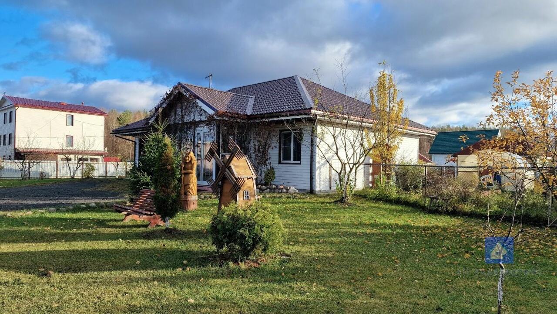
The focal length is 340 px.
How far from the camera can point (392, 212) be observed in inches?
426

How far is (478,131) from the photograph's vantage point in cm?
4028

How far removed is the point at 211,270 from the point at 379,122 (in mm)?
10505

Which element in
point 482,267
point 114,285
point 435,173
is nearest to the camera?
point 114,285

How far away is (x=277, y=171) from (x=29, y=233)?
32.6 ft

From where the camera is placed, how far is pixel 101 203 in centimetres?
1148

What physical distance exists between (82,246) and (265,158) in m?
10.1

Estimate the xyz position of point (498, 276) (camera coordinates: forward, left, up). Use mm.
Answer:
(5094, -3288, -1775)

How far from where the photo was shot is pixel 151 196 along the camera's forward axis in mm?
8250

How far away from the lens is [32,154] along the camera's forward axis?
32625 mm

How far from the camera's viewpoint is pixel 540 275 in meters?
5.14

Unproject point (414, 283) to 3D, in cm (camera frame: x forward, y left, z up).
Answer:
(472, -187, -175)

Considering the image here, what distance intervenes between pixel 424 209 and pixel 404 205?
0.97m

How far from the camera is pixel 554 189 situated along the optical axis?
686cm

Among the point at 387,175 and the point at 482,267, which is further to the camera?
the point at 387,175

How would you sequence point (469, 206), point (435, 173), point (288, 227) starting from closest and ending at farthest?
point (288, 227) < point (469, 206) < point (435, 173)

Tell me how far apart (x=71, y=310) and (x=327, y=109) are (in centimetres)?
1224

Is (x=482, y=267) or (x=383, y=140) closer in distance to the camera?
(x=482, y=267)

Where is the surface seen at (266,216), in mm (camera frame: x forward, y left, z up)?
(5426, 197, -937)

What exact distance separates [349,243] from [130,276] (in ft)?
13.3

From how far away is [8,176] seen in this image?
89.5 ft

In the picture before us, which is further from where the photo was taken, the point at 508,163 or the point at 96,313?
the point at 508,163

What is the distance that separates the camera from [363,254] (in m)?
6.12
